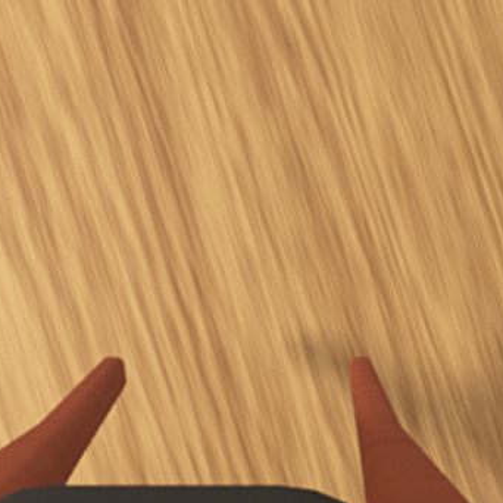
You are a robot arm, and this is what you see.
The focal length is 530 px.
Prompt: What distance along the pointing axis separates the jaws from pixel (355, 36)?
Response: 12.0 cm

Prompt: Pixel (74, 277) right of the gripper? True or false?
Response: false

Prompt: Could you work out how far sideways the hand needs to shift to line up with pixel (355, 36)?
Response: 3.9 cm to the right

